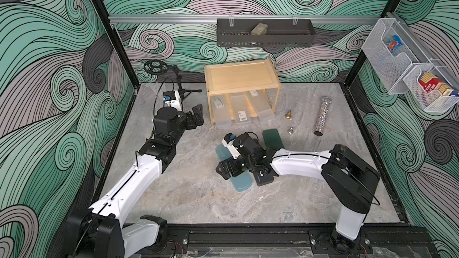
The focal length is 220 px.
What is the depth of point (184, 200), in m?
0.840
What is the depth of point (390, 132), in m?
0.958
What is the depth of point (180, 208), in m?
0.819
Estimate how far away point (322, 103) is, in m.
1.124
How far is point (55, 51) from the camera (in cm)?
71.2
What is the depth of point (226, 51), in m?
1.132
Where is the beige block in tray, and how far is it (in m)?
(260, 28), 0.928 m
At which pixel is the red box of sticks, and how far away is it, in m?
(429, 82), 0.675 m
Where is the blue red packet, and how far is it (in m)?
(393, 44), 0.852 m
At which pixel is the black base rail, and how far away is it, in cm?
(386, 239), 76.1 cm
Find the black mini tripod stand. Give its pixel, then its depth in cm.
(154, 66), 95.0 cm
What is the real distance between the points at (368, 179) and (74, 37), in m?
0.998
